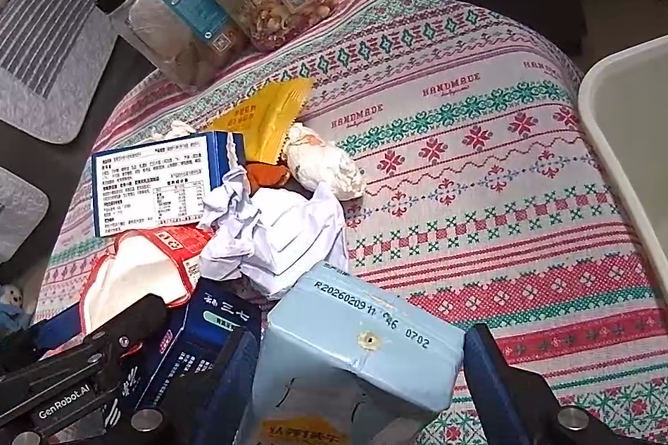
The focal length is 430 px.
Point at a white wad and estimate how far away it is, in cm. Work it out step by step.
Pixel: (323, 163)
Edges: (284, 142), (363, 194)
Apparent size = √((363 − 284)² + (194 − 142)²) = 95 px
Real size ≈ 6.2 cm
Depth = focal length × real size ÷ apparent size = 430 × 6.2 ÷ 95 = 28.1 cm
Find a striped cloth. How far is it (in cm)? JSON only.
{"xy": [467, 205], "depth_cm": 23.4}
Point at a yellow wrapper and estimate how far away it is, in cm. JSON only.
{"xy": [264, 114], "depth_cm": 28.5}
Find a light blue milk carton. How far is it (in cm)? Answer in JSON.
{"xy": [349, 388], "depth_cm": 10.7}
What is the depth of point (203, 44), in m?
0.39
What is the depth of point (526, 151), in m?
0.23
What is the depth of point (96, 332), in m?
0.18
